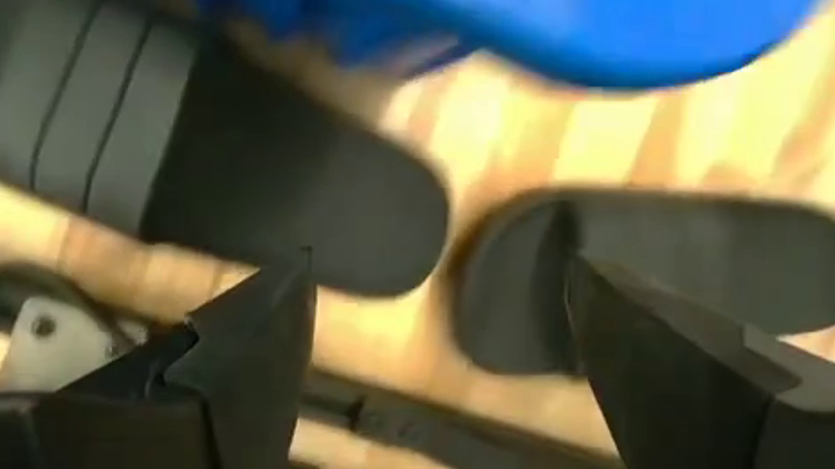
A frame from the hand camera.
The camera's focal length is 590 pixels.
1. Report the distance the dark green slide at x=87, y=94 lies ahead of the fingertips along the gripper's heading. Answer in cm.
11.6 centimeters.
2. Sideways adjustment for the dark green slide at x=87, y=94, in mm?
Left: 123 millimeters.
